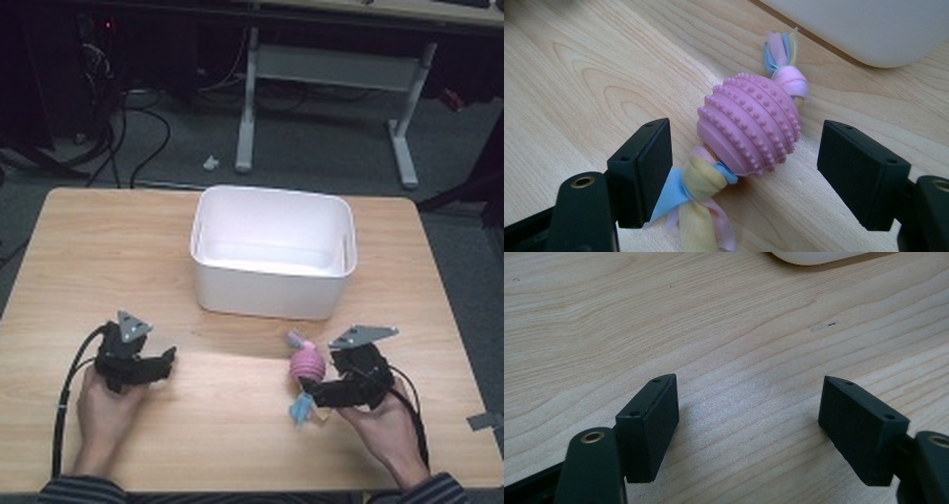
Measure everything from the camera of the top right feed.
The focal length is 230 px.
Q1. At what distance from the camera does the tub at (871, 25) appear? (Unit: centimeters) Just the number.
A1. 13.8

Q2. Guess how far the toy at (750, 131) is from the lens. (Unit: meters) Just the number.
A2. 0.108

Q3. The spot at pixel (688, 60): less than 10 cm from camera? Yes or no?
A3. No.

